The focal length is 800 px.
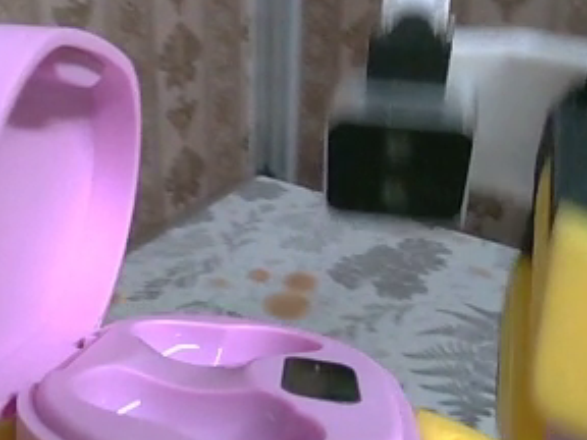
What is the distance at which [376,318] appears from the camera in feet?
2.243

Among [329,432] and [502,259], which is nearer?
[329,432]

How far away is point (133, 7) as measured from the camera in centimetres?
73.0

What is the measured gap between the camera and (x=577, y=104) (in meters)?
0.193

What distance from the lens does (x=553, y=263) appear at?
160mm

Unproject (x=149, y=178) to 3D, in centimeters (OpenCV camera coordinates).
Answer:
(-15.0, -4.4, 81.3)

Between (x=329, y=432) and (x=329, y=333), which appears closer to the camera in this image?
(x=329, y=432)

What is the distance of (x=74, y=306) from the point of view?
0.334ft

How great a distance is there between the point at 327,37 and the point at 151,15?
0.729 ft

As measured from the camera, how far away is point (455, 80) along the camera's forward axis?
231 millimetres

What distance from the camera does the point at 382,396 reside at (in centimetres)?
8.5

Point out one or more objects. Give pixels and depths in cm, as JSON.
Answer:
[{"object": "lid", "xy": [5, 210], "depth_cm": 8.8}]

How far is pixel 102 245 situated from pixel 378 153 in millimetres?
136

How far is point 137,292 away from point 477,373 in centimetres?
29.2

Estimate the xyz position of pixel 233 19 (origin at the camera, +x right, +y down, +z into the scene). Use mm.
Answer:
(-67, -223, 868)

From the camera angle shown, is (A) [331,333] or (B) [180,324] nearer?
(B) [180,324]

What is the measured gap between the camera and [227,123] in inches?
36.03

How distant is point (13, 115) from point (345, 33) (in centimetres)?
82.1
